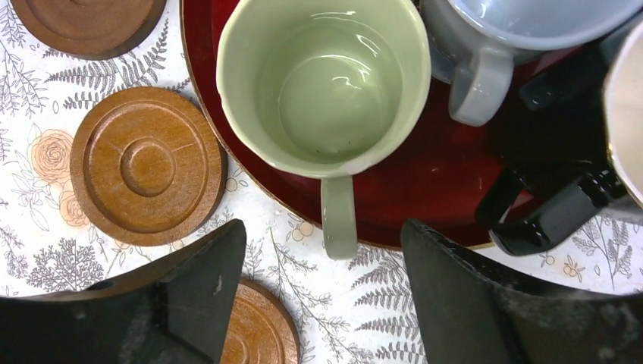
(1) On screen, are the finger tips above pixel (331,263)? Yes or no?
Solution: Yes.
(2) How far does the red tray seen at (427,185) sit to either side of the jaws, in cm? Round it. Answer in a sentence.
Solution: Relative to the jaws, the side-to-side position of the red tray seen at (427,185) is 7 cm right.
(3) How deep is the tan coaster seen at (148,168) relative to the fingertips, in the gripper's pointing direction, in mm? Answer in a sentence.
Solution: The remaining forward travel before the fingers are even with the tan coaster seen at (148,168) is 73 mm.
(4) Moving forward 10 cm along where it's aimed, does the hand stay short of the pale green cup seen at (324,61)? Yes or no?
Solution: No
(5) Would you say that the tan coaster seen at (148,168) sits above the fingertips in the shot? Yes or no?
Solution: Yes.
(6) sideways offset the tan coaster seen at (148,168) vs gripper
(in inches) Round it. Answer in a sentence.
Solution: Taken left-right from the claw, the tan coaster seen at (148,168) is located 5 in left.
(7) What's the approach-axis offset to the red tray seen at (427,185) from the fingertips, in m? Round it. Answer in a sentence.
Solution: The forward offset of the red tray seen at (427,185) from the gripper's fingertips along the gripper's axis is 0.06 m.
